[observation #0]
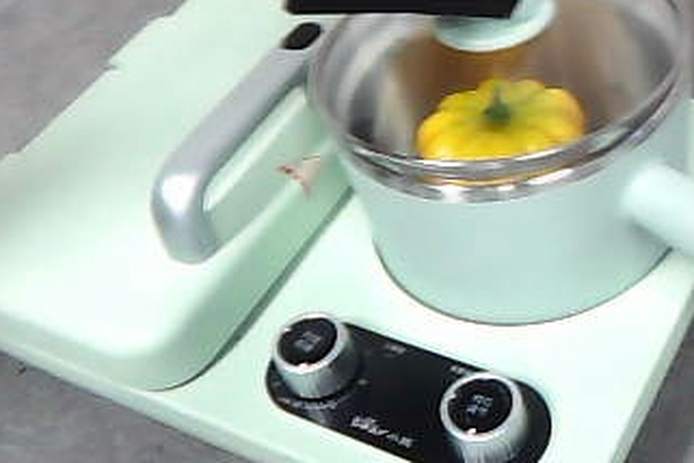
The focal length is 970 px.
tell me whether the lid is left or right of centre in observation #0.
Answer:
right
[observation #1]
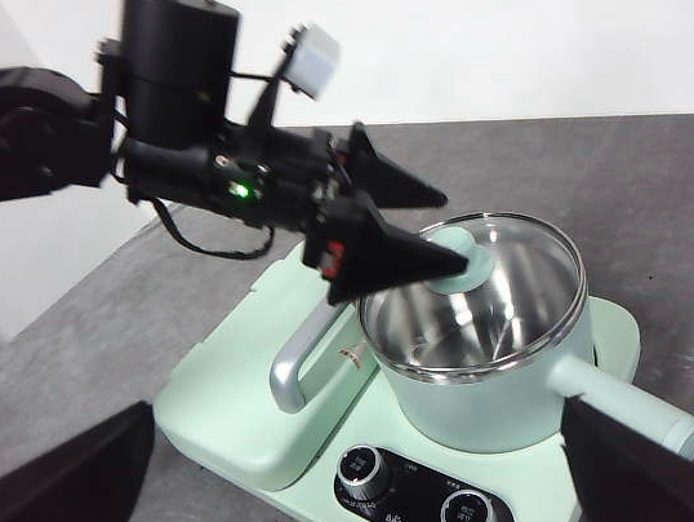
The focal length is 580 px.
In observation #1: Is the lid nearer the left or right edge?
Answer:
right
